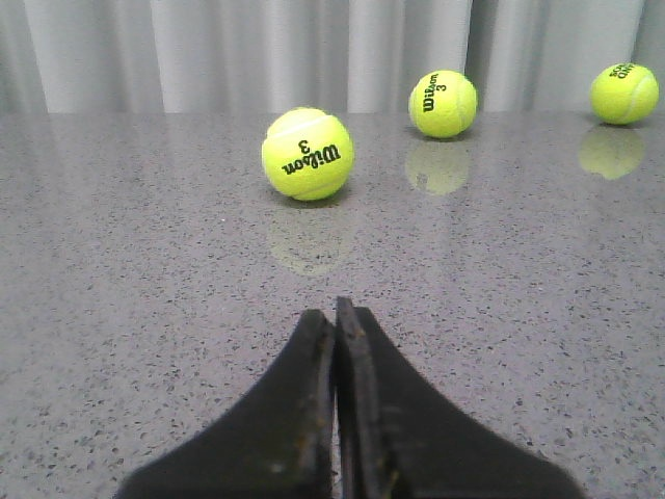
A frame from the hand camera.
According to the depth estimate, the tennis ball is 35 cm from the camera.
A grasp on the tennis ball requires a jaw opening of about 7 cm.
